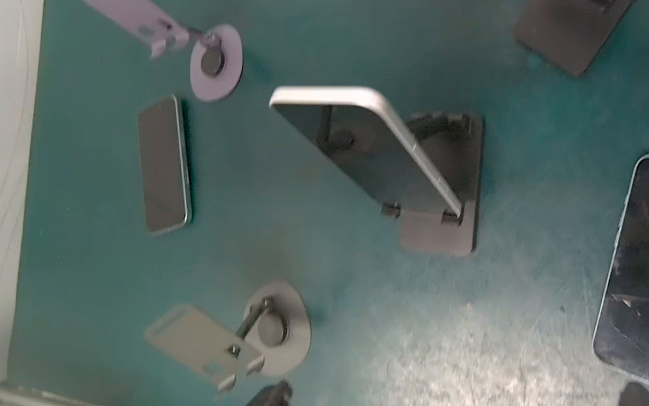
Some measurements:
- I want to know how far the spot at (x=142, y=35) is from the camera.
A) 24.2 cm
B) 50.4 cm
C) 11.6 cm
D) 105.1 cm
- B)
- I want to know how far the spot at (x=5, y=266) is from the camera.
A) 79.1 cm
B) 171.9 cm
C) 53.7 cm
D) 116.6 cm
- A)
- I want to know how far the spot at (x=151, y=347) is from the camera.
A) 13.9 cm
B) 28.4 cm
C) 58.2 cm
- C)
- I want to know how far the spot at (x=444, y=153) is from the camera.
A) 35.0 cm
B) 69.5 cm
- A)
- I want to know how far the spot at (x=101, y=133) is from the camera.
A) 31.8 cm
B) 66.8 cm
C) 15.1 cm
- B)
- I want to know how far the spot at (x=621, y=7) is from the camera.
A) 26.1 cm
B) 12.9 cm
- A)
